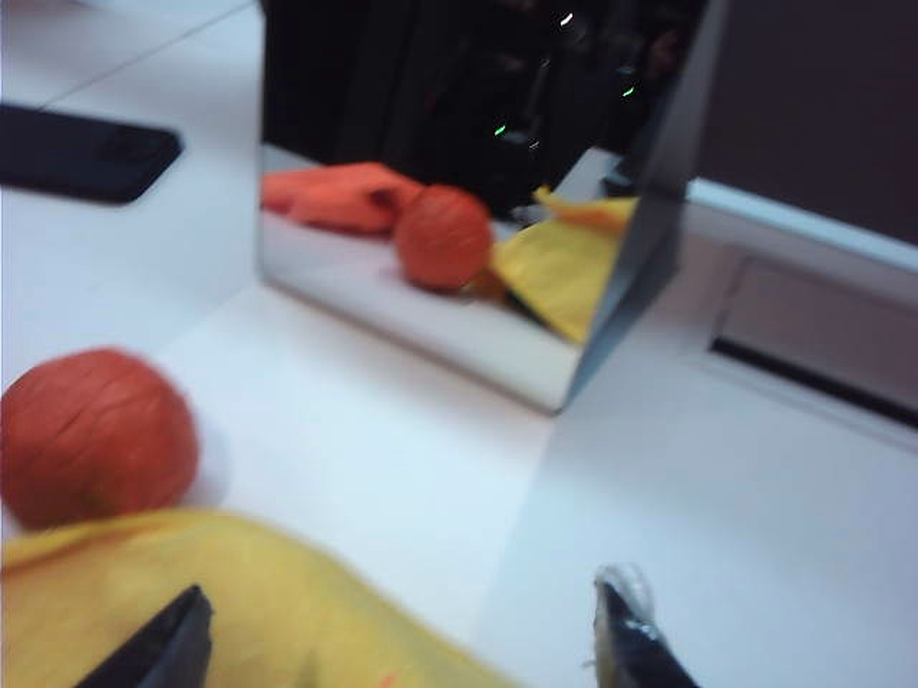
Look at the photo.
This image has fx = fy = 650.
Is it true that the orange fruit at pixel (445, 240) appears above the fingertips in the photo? yes
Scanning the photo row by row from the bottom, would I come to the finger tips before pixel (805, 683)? no
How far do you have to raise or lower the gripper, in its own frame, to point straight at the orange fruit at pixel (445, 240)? 4.1 cm down
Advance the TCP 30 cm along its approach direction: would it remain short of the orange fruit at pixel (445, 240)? no
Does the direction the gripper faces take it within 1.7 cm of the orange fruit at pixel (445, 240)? no
